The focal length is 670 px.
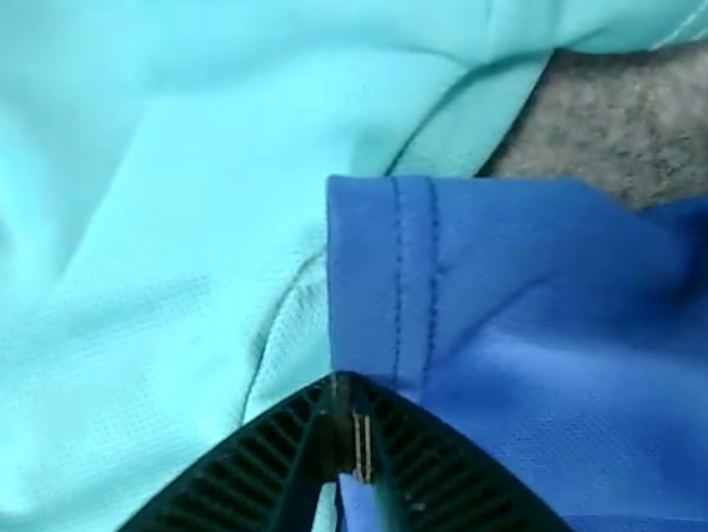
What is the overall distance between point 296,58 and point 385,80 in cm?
1.6

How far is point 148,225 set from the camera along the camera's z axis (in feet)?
0.436

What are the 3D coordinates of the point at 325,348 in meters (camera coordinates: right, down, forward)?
(-0.006, 0.017, 0.139)

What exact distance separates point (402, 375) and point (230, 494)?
0.137 ft

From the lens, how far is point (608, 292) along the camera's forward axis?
121 mm

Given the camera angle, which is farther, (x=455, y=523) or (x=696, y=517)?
(x=696, y=517)

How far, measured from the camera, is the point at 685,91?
0.123m

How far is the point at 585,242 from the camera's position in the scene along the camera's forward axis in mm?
113

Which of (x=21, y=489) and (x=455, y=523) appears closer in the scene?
(x=455, y=523)

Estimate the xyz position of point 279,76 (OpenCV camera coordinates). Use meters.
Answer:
(-0.013, -0.033, 0.119)

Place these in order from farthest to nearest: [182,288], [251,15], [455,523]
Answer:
[182,288]
[251,15]
[455,523]

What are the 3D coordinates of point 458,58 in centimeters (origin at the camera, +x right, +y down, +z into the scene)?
(1.7, -3.3, 10.9)

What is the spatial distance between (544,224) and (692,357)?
0.048 meters

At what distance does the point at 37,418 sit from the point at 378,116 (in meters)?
0.095

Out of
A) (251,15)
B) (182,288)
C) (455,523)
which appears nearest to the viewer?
(455,523)

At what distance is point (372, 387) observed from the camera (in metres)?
0.121

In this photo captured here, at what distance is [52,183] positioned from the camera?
0.423ft

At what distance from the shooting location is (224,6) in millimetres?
114

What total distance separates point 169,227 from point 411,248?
51 mm

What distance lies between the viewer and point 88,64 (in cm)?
12.2

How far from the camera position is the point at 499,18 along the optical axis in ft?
0.338

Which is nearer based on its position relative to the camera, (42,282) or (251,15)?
(251,15)

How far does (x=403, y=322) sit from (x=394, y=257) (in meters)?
0.014
